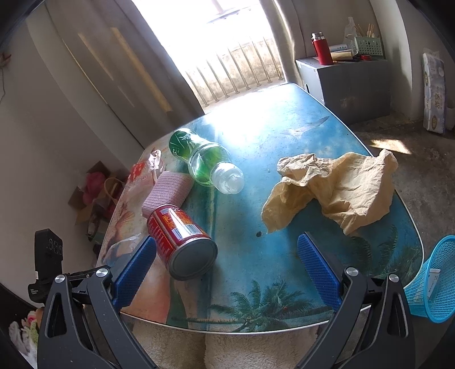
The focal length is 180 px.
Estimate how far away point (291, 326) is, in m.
0.122
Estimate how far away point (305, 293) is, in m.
0.141
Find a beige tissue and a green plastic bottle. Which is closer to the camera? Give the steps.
Beige tissue: pixel (353, 187), depth ≈ 16.6 cm
Green plastic bottle: pixel (209, 155), depth ≈ 26.8 cm
Depths: 16.6 < 26.8
Closer to the camera: beige tissue
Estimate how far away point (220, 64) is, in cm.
180.0
